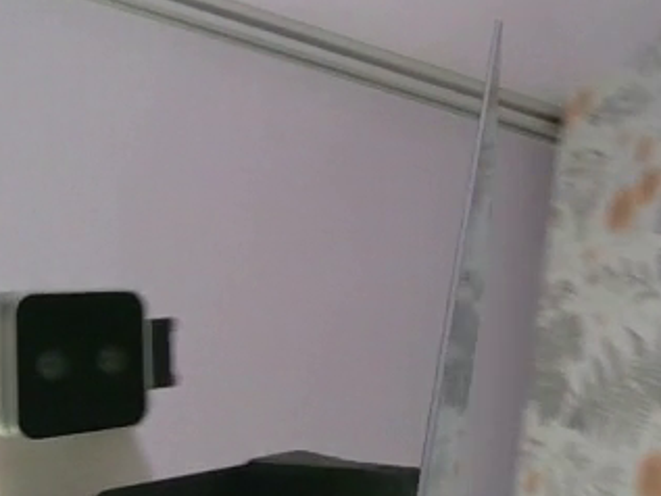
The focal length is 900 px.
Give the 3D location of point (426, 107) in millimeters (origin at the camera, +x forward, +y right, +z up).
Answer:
(903, 99, 143)

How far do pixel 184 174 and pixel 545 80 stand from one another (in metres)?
0.362

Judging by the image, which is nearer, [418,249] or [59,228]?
[59,228]

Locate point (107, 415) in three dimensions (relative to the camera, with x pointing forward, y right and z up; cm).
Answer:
(26.2, -6.3, -4.8)

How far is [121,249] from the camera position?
78.9 centimetres

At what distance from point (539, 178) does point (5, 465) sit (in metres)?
0.748

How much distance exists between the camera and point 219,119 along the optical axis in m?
0.837

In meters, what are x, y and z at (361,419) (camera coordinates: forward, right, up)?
(0.819, 0.030, -0.157)

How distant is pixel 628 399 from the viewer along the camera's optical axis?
67.4 cm

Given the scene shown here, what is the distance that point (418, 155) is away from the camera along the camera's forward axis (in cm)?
88.9

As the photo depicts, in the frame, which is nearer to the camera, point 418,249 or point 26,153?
point 26,153

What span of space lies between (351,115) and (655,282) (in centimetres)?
34.3

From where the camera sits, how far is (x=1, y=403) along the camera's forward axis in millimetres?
249

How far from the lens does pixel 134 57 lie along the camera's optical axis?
82.6 cm

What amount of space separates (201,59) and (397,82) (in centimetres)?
19.1

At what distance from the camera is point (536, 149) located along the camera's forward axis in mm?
926

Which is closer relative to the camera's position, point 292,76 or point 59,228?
point 59,228

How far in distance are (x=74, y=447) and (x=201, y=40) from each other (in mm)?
642

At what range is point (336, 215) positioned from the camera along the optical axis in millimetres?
851

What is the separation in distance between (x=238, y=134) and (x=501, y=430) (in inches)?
14.68

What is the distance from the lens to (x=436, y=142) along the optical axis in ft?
2.947
